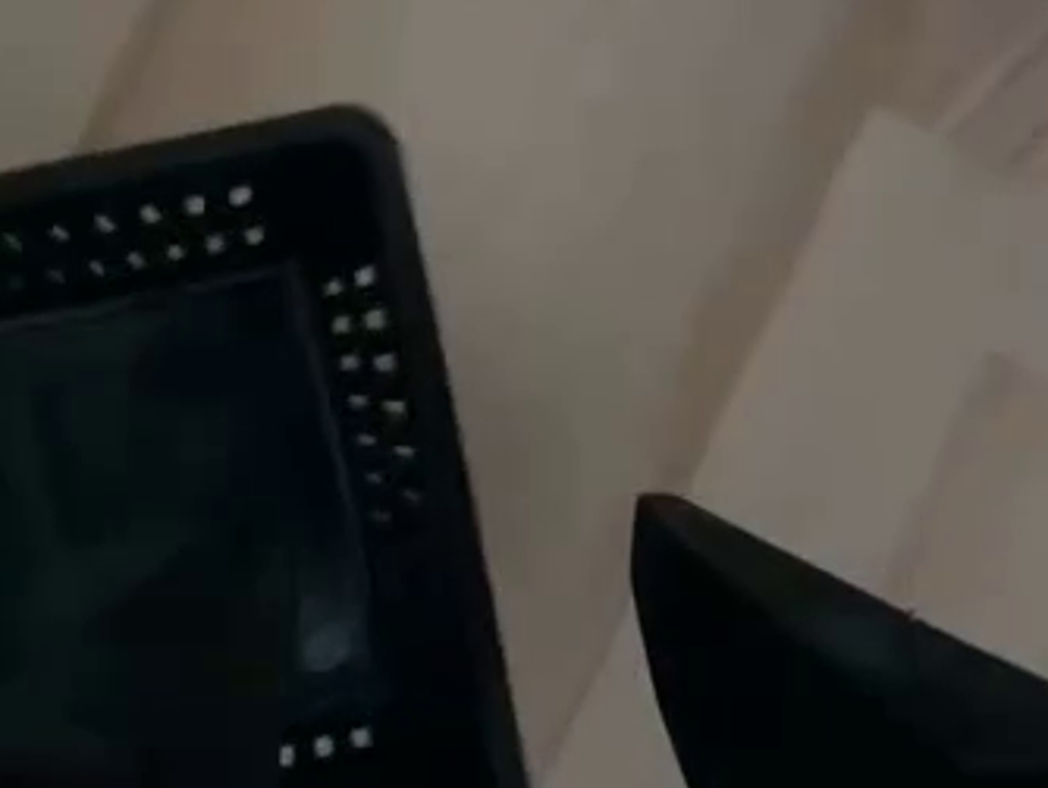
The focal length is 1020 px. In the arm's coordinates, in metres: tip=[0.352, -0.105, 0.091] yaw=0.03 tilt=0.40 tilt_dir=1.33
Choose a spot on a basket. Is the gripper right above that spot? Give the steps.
Basket: pixel (7, 516)
Going straight down, the gripper lands at: (397, 486)
Error right in the image ≈ -0.073 m
Error up in the image ≈ -0.005 m
Image right, in the arm's axes = (cos(yaw), sin(yaw)) = (cos(0.03), sin(0.03)) = (1.000, 0.030)
Image up, in the arm's axes = (-sin(yaw), cos(yaw)) = (-0.030, 1.000)
Move = error right × image right + error up × image up = -0.073 × (1.000, 0.030) + (-0.005) × (-0.030, 1.000) = (-0.073, -0.007) m
Target = tip + move = (0.352, -0.105) + (-0.073, -0.007) = (0.279, -0.112) m
Distance to move = √((-0.073)² + (-0.007)²) = 0.073 m
Lined up (within 0.02 m)? 0.073 ≥ 0.02, so no
